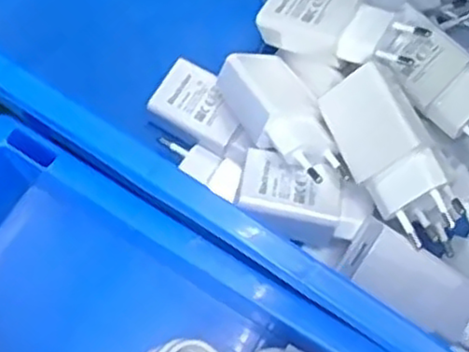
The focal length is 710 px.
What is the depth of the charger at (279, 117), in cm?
34.7
